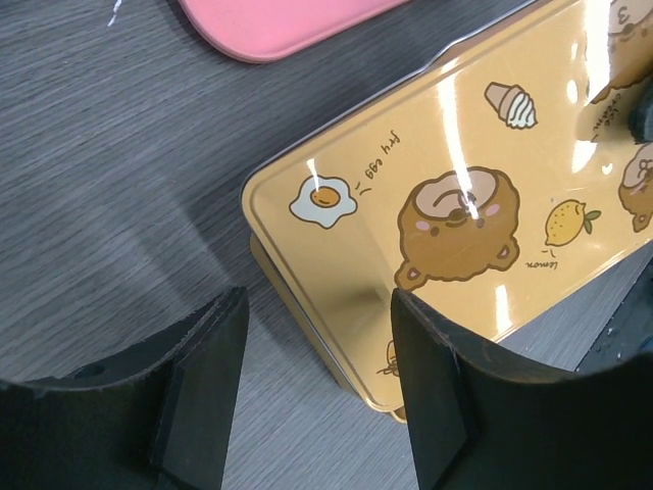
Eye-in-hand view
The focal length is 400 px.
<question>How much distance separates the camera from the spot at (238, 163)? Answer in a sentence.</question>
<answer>The distance between the lens and the spot at (238, 163) is 204 mm.</answer>
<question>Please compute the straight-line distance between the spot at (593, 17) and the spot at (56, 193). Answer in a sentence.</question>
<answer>Measured in 3D, the distance from the spot at (593, 17) to the spot at (56, 193) is 219 mm.</answer>
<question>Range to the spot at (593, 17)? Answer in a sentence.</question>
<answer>The image puts the spot at (593, 17) at a depth of 142 mm.</answer>
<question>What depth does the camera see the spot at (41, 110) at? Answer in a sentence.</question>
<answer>The spot at (41, 110) sits 164 mm from the camera.</answer>
